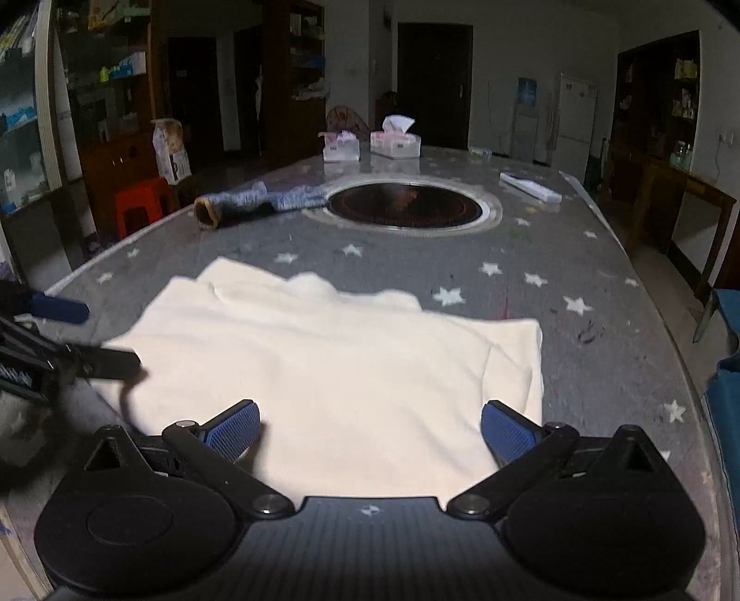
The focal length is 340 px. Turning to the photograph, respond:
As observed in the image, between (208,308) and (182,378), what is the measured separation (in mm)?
76

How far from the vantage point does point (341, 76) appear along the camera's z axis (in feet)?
11.407

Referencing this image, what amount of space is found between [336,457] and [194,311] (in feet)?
0.520

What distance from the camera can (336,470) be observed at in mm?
142

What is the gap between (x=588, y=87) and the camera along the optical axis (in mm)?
2845

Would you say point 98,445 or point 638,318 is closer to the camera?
point 98,445

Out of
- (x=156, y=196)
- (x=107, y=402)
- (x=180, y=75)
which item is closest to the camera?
(x=107, y=402)

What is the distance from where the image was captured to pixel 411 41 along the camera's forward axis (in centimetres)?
357.1

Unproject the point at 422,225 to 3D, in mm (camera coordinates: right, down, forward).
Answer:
(67, -122, 425)

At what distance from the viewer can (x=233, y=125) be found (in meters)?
3.998

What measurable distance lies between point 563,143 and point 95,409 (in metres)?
4.737

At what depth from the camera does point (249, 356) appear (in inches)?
7.78

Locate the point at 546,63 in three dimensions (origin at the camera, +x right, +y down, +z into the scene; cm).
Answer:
(233.2, -339.4, 311.3)

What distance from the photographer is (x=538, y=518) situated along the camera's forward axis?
0.047m

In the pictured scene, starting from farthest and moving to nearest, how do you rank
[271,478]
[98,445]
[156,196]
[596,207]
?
1. [156,196]
2. [596,207]
3. [271,478]
4. [98,445]

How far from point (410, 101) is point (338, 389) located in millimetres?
5029

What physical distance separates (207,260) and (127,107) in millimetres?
2451

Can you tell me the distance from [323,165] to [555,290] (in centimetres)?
60.5

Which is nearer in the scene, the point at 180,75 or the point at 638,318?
the point at 638,318

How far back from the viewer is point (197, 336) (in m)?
0.207

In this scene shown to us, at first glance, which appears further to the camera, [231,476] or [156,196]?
[156,196]

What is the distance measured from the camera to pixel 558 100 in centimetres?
316.4

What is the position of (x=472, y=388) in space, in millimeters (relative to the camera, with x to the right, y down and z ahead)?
(53, 35, 171)
